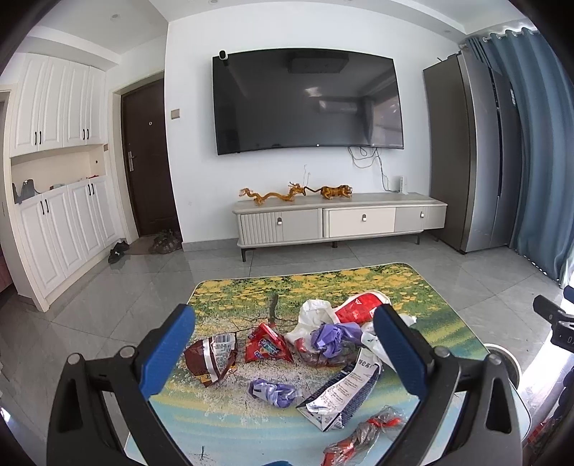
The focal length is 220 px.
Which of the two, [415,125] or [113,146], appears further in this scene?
[113,146]

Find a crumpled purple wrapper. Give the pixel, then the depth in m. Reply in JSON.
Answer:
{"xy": [274, 393], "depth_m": 0.237}

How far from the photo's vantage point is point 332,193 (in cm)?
166.0

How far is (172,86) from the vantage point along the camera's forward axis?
4.589 ft

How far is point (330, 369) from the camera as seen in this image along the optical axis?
0.979 feet

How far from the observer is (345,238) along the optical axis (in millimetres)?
1650

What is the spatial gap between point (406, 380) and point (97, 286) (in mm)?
2191

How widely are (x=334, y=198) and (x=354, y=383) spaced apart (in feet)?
4.998

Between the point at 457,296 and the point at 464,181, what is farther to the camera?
the point at 464,181

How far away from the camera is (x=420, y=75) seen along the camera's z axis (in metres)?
1.364

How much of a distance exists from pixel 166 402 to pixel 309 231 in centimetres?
145.8

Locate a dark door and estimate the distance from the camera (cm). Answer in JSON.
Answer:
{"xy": [147, 161], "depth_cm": 216.9}

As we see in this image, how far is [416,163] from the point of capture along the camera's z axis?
5.675 ft

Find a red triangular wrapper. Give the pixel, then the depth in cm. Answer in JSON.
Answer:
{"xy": [267, 344], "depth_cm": 33.1}

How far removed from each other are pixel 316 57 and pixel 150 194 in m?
2.351

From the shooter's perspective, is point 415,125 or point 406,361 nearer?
point 406,361

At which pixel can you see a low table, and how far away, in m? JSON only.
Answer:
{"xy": [427, 290], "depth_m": 0.440}

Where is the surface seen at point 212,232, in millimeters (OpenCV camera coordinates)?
(-643, -79, 1901)

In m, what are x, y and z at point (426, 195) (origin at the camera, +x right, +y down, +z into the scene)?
(1.423, -0.458, 1.841)

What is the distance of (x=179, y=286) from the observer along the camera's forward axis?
139.6 centimetres

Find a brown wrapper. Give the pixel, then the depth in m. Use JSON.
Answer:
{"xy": [212, 362], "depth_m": 0.308}

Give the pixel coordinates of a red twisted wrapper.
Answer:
[362, 436]

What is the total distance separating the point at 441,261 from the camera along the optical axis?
1.409m
